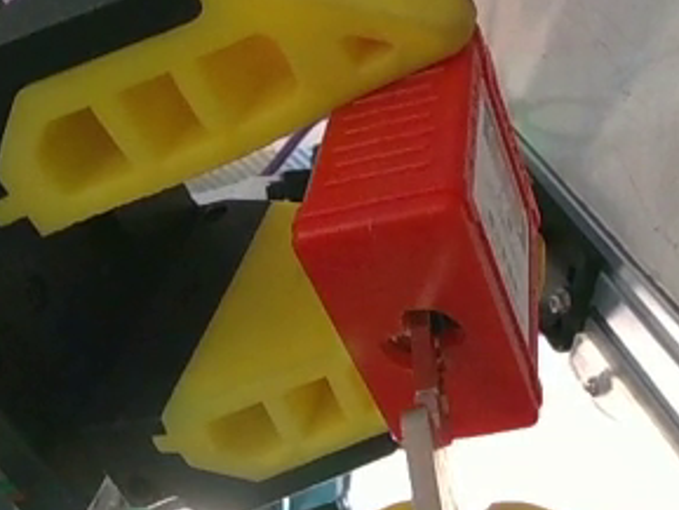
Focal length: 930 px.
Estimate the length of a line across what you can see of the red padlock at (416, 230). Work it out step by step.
Actual span ≈ 4.7 cm
Edge pixels: (373, 94), (482, 434)
Span in pixels = sqrt((482 - 373)^2 + (434 - 94)^2) = 357 px
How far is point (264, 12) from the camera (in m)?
0.114
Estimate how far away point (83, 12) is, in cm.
11.0
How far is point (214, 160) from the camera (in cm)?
12.3
